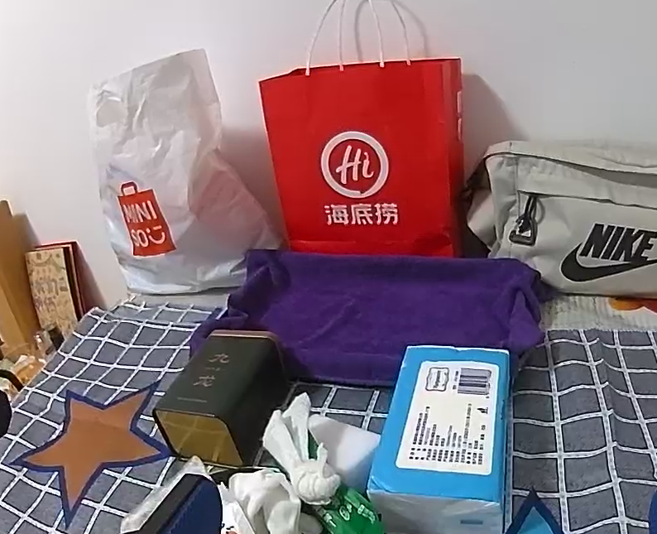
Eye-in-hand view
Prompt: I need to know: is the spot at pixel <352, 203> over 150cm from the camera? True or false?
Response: false

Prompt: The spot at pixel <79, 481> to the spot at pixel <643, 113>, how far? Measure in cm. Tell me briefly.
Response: About 79.8cm apart.

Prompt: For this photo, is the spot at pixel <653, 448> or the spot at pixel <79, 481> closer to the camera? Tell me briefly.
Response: The spot at pixel <653, 448> is the nearer one.

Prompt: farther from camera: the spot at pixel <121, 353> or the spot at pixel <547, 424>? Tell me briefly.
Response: My answer is the spot at pixel <121, 353>.

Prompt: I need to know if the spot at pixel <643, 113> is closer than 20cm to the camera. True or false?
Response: false

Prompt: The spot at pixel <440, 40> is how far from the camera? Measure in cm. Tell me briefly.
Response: Somewhere near 63.0cm.

